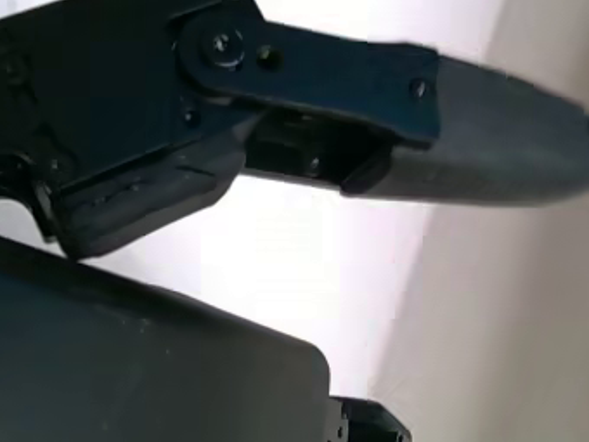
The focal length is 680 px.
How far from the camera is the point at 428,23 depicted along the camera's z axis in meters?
0.558

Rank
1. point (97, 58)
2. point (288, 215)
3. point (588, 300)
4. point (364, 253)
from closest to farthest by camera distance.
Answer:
point (97, 58)
point (288, 215)
point (364, 253)
point (588, 300)

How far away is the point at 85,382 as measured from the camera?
6.7cm

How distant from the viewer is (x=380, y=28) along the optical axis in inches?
18.38

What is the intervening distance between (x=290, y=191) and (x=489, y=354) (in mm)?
528

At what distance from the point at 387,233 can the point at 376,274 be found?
0.124 ft

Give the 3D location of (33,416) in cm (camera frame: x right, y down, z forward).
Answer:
(-2.4, 1.8, 6.2)

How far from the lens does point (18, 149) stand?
0.077 m

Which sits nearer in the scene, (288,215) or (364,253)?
(288,215)

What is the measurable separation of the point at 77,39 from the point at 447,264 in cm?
73.1

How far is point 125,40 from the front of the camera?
84mm

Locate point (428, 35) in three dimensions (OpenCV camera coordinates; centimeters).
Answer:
(11.2, -15.6, 56.6)

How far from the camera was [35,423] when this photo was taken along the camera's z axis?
0.205 feet

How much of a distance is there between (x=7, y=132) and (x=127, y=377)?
0.031 m

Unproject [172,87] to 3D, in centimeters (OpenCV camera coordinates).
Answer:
(-1.6, -1.7, 8.6)

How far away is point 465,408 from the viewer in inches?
32.31

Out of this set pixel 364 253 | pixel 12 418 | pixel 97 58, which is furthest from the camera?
pixel 364 253

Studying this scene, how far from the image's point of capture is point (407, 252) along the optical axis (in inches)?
26.96

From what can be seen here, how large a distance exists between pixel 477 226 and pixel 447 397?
21.0cm

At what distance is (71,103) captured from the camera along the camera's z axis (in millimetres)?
80

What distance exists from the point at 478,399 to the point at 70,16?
820mm

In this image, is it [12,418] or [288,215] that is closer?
[12,418]

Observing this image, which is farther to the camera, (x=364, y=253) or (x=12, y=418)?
(x=364, y=253)
